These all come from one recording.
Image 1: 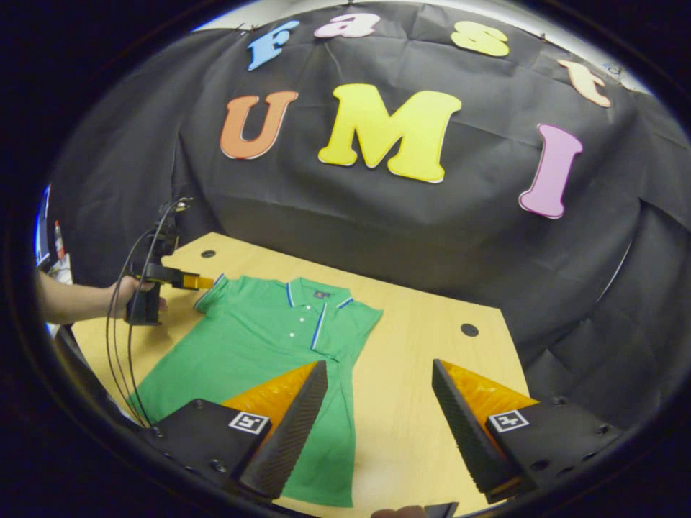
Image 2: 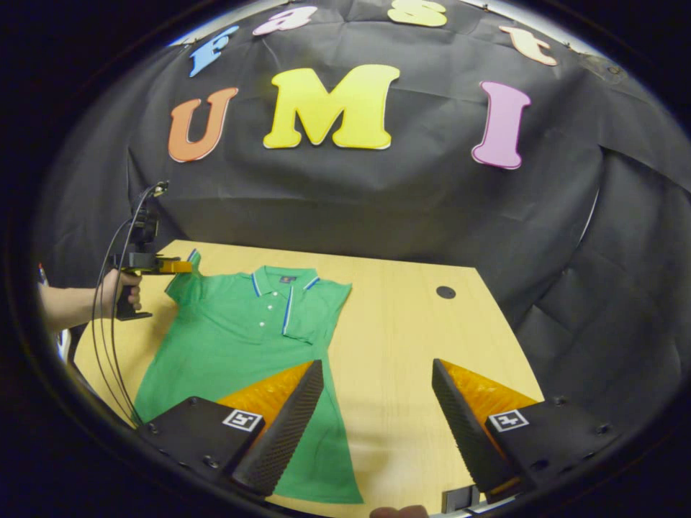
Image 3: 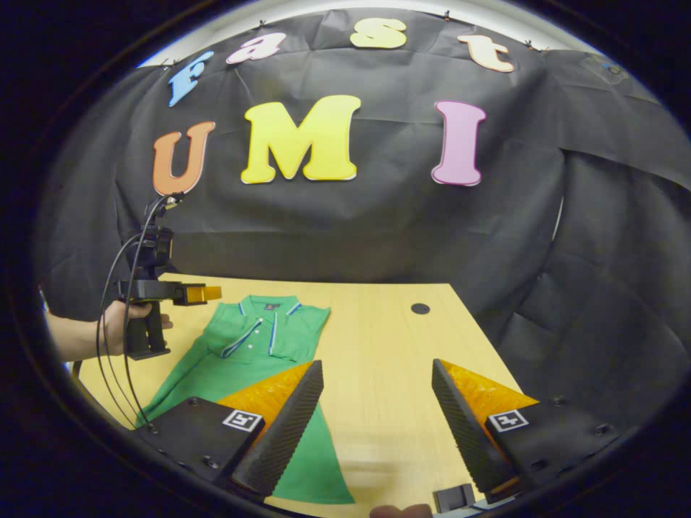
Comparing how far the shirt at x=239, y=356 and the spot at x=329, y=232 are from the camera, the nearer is the shirt at x=239, y=356.
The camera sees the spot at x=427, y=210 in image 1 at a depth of 0.57m.
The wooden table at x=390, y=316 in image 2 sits 0.47m from the camera.
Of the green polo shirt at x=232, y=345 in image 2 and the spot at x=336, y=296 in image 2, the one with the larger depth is the spot at x=336, y=296 in image 2.
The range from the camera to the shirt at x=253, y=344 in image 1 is 0.41m.
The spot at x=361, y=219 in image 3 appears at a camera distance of 0.65m.
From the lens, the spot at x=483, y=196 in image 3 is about 0.58m away.
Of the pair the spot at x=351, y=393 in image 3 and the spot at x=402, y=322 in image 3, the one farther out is the spot at x=402, y=322 in image 3.
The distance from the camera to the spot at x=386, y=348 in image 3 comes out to 0.46m.
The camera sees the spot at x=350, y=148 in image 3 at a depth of 0.58m.
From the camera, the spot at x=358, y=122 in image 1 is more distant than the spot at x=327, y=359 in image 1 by 0.13m.
